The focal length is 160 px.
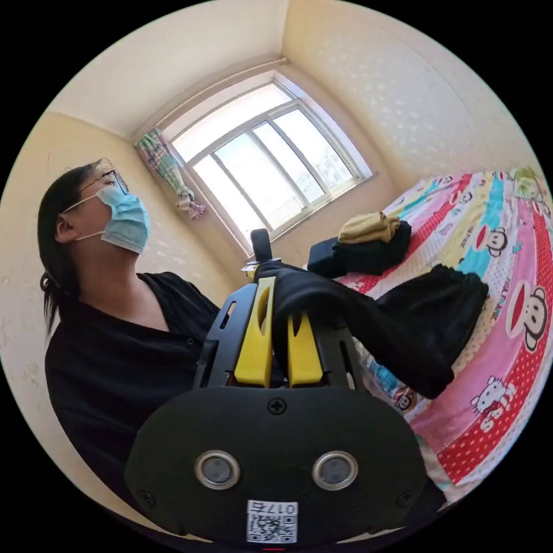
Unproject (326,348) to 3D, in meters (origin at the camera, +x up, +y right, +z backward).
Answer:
(-0.031, 0.023, -0.069)

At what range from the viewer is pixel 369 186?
57.61 inches

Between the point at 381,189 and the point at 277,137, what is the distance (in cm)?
136.7

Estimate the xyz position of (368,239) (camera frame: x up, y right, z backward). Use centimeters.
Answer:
(17.9, 39.2, -60.5)

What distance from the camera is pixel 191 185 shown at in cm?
145.4

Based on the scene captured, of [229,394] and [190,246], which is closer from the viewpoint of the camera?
[229,394]

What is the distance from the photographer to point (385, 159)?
132.2 cm

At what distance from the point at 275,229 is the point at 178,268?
3.747 ft

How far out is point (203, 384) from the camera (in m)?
0.056

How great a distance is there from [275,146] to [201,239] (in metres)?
1.404

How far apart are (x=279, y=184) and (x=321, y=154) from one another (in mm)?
694

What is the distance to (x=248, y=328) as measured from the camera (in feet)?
0.262

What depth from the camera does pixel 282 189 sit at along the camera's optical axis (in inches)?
66.24

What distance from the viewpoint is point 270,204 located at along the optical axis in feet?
5.672

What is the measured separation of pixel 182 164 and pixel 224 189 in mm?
684

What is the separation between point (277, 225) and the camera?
1.804m

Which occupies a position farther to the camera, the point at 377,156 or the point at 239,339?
the point at 377,156

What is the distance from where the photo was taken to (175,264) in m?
1.067

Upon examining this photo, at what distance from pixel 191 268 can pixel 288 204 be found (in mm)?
1266

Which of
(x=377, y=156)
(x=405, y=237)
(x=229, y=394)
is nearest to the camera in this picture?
(x=229, y=394)

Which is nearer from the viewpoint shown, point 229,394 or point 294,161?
point 229,394

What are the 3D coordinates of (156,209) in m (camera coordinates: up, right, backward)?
(0.661, -1.084, -1.144)

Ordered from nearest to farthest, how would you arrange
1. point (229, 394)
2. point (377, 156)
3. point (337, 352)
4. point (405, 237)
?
point (229, 394) < point (337, 352) < point (405, 237) < point (377, 156)
